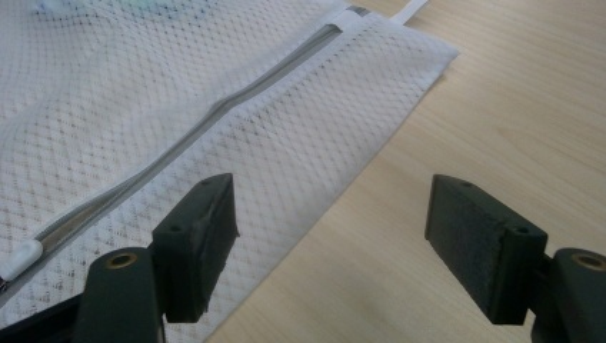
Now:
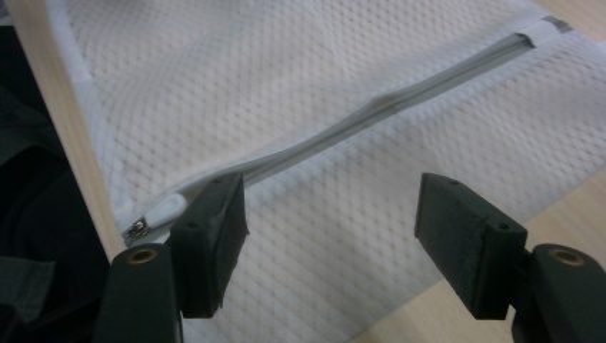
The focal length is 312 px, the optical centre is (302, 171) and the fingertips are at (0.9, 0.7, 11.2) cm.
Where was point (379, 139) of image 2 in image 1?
[217, 137]
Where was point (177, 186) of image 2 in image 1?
[36, 234]
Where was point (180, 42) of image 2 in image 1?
[24, 104]
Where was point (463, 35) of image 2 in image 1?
[289, 35]
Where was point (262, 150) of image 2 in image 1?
[121, 178]
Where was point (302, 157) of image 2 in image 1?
[155, 173]
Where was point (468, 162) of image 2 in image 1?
[303, 135]
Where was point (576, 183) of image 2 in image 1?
[397, 127]
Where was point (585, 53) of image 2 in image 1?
[380, 27]
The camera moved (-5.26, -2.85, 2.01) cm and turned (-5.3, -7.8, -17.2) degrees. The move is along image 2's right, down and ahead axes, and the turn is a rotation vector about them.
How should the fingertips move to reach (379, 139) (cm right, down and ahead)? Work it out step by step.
Match in image 1: (217, 137)
Lens distortion: small
Without the rotation = (217, 137) rotated by (5.3, 7.8, 17.2) degrees = (277, 92)
Parallax in x = 277 - 379 = -102 px
Pixels from centre = 277 - 302 = -25 px
Depth = (focal length * move right - pixels from centre * move ahead) / parallax = (312 * (-5.26) - (-25) * 2.01) / (-102) = (-1641.12 - (-50.25)) / (-102) = -1590.87 / (-102) = 15.6 cm
Right of the camera = (x - centre x) * depth / focal length = (379 - 302) * 15.6 / 312 = 3.9 cm
Down from the camera = (y - centre y) * depth / focal length = (139 - 171) * 15.6 / 312 = -1.6 cm
Offset = (right, down, depth) - fingertips = (3.9, -1.6, 15.6) - (0.9, 0.7, 11.2) = (3.0, -2.3, 4.4) cm
Is that point where the fingertips would close? no
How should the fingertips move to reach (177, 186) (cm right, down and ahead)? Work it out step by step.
Match in image 1: (36, 234)
Lens distortion: small
Without the rotation = (36, 234) rotated by (5.3, 7.8, 17.2) degrees = (100, 133)
Parallax in x = 100 - 177 = -77 px
Pixels from centre = 100 - 302 = -202 px
Depth = (focal length * move right - pixels from centre * move ahead) / parallax = (312 * (-5.26) - (-202) * 2.01) / (-77) = (-1641.12 - (-406.02)) / (-77) = -1235.1 / (-77) = 16.0 cm
Right of the camera = (x - centre x) * depth / focal length = (177 - 302) * 16.0 / 312 = -6.4 cm
Down from the camera = (y - centre y) * depth / focal length = (186 - 171) * 16.0 / 312 = 0.8 cm
Offset = (right, down, depth) - fingertips = (-6.4, 0.8, 16.0) - (0.9, 0.7, 11.2) = (-7.3, 0.1, 4.8) cm
Is that point where the fingertips would close? no
